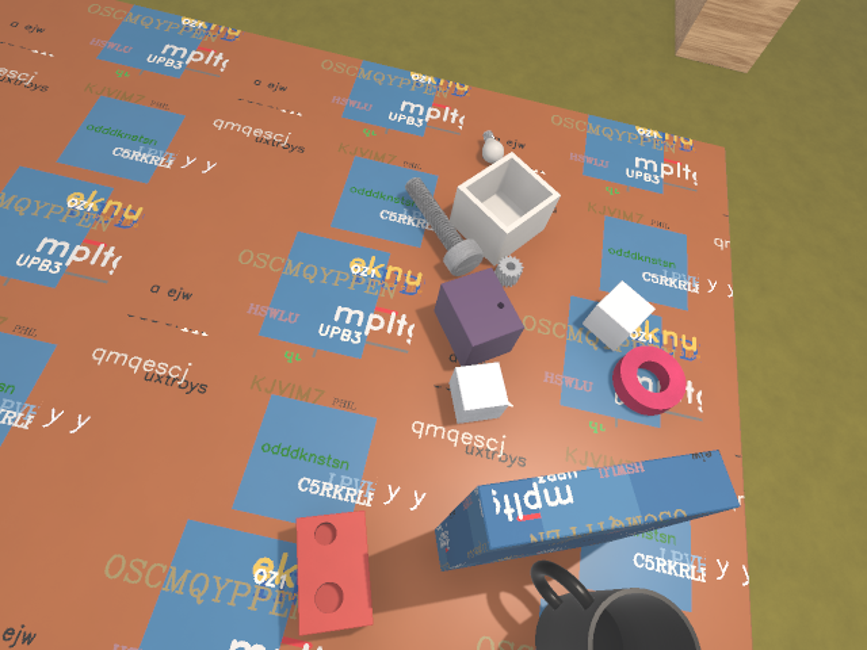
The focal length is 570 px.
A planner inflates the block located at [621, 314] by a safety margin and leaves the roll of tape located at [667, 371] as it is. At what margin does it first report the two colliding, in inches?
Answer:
Around 0.4 in
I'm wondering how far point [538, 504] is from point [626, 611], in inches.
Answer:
Around 7.5 in
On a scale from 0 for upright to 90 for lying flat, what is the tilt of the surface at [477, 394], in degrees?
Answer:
Around 90°
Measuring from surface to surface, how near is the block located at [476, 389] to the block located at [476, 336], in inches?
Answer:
Around 0.4 in
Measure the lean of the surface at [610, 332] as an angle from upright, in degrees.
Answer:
Around 0°
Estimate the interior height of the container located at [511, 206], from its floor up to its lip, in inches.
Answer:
Around 2.1 in
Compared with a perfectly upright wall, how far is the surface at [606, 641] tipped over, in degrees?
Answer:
Around 90°
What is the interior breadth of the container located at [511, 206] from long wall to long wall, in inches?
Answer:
Around 2.3 in
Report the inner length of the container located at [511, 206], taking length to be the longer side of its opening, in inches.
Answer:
Around 2.6 in
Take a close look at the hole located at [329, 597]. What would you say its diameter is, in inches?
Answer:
Around 0.8 in
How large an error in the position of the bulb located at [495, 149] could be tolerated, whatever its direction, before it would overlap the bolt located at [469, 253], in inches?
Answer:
Around 3.4 in
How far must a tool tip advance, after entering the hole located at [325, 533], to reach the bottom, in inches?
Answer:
Around 0.4 in
